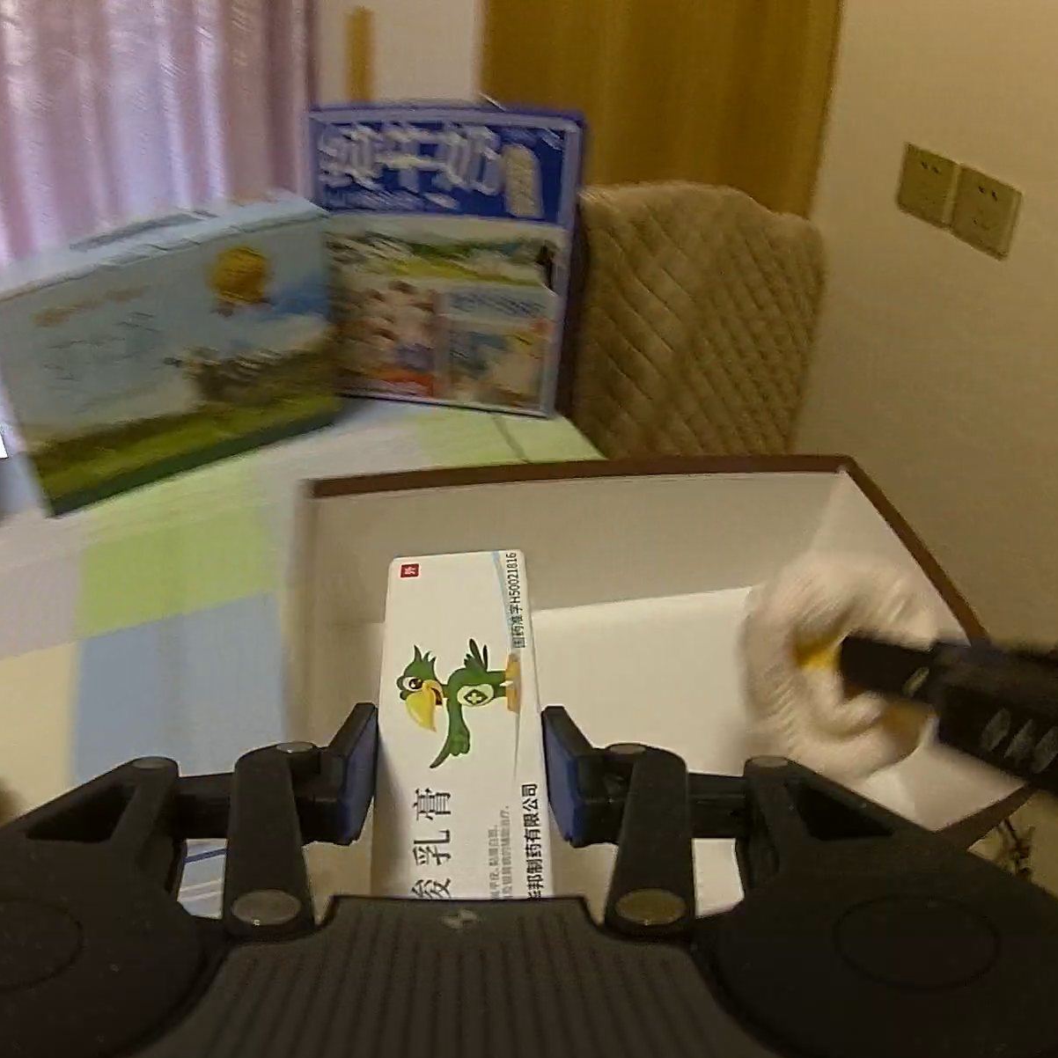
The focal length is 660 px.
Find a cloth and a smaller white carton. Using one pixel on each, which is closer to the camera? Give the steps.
Cloth: pixel (812, 601), depth ~ 17.7 cm
Smaller white carton: pixel (460, 784), depth ~ 12.9 cm
Compare the depths: 12.9 < 17.7
Answer: smaller white carton
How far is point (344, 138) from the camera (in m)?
0.45
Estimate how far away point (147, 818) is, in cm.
7.6
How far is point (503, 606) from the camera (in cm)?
15.6
